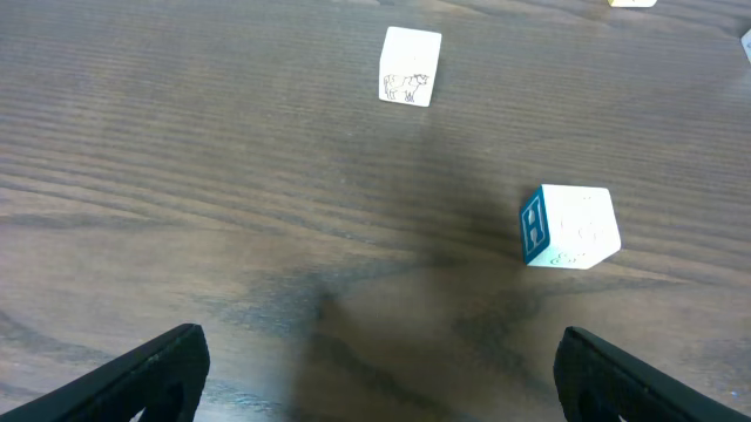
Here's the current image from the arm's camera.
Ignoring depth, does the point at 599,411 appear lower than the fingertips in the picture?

Yes.

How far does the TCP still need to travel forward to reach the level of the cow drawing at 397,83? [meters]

The cow drawing at 397,83: 0.150 m.

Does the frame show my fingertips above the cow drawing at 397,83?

No.

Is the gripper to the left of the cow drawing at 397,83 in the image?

yes

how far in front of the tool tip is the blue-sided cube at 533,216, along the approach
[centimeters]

I'd say 8.8 cm.

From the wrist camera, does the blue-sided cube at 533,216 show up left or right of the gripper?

My answer: right.

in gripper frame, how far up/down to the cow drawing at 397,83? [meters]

Move 0.043 m up.

